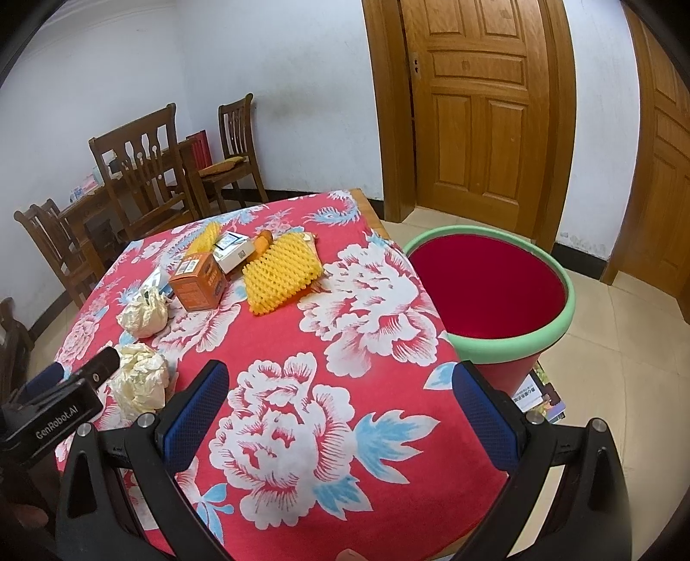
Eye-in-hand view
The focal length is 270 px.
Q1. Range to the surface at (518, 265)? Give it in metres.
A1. ~0.35 m

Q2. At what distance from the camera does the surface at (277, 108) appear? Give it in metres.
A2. ~1.45 m

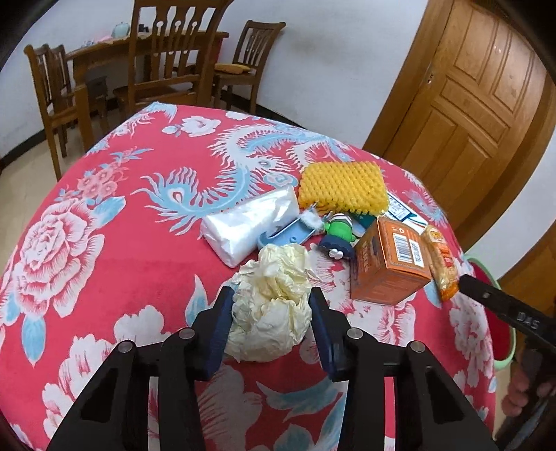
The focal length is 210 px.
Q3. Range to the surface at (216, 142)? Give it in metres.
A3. ~0.24 m

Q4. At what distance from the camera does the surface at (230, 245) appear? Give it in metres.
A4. ~0.13 m

